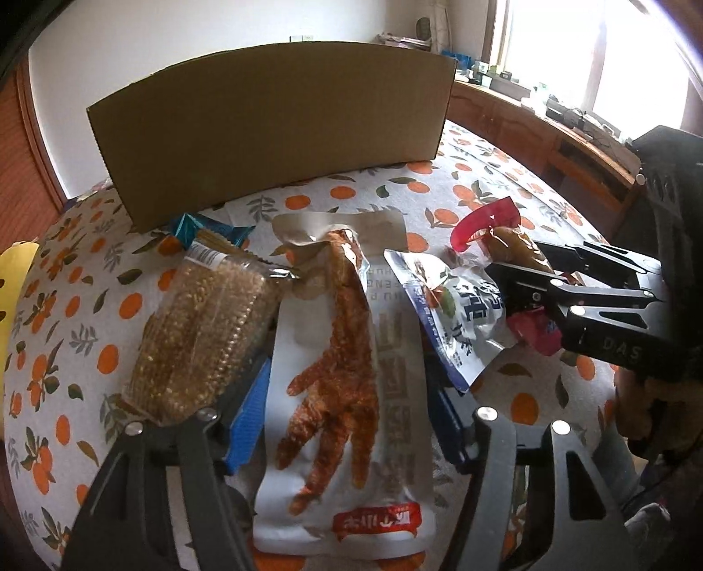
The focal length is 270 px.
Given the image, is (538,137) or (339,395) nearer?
(339,395)

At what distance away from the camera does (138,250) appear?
16.3 centimetres

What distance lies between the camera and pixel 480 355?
11.3cm

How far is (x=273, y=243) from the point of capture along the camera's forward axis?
170 mm

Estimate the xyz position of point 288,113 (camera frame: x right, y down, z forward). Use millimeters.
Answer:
(-44, -129, 161)

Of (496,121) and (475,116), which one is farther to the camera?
(475,116)

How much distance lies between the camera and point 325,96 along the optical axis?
16.1cm

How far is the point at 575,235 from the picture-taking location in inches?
8.33

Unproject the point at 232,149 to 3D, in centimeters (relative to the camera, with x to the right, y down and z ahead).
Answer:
(-8.5, -10.3, 16.4)

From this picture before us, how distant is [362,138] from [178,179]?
15.4cm

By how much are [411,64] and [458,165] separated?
5.33 inches

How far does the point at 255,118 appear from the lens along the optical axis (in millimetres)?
153

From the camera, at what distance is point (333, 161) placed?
215 mm

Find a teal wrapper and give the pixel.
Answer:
[193,229]

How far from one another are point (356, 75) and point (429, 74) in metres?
0.07

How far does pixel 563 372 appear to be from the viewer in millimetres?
123

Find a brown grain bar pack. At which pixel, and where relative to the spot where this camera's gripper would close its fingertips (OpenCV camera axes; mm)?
(206, 334), offset (-55, -18, -37)

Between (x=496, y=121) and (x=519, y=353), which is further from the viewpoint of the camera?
(x=496, y=121)

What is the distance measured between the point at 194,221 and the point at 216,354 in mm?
101
